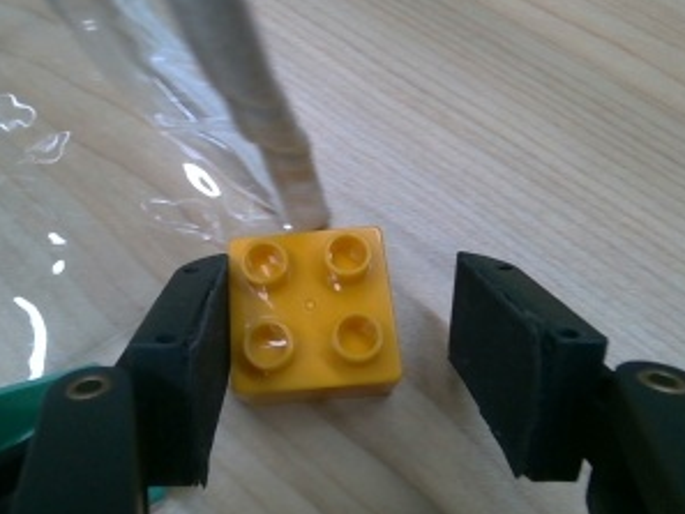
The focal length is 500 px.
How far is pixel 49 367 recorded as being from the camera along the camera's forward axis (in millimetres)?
109

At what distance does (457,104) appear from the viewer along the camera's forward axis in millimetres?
139

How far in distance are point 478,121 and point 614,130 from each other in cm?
3.5

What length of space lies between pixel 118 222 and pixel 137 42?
61 millimetres

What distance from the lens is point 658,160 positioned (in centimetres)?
13.3

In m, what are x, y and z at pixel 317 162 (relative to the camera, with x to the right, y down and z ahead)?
(-0.007, -0.025, 0.131)

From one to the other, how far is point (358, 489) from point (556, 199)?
8.3cm

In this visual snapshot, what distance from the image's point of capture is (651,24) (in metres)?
0.150

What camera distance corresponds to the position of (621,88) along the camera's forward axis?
0.141 m

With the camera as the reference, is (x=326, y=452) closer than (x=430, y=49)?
Yes

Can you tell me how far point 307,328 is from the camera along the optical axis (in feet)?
0.278

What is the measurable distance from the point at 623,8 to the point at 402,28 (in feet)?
0.211

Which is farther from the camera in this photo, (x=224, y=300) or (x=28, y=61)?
(x=28, y=61)

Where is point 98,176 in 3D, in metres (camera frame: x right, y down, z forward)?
(-0.065, -0.022, 0.128)

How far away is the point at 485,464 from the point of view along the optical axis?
10.5 centimetres

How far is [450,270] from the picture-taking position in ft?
0.395

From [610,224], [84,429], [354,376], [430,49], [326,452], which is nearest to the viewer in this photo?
[84,429]

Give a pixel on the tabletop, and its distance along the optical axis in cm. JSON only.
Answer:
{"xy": [598, 118], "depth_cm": 13.7}
